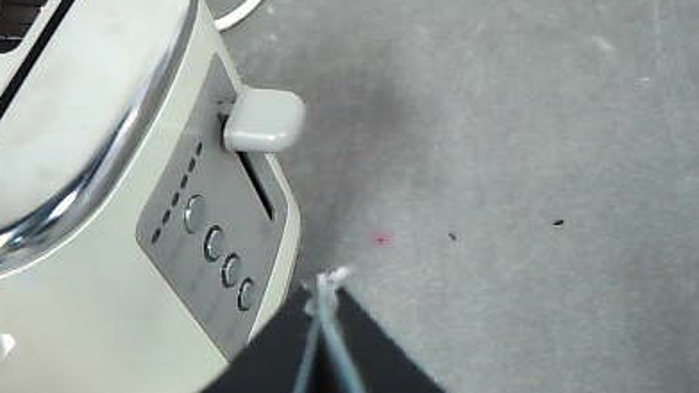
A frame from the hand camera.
If the grey button near 195,209 is handed over to where the toaster sits, which way does it travel in the image, left or right? left
If this shot were displayed mirrored, like a selfie preview, is the grey button near 195,209 on the right or left of the toaster? left
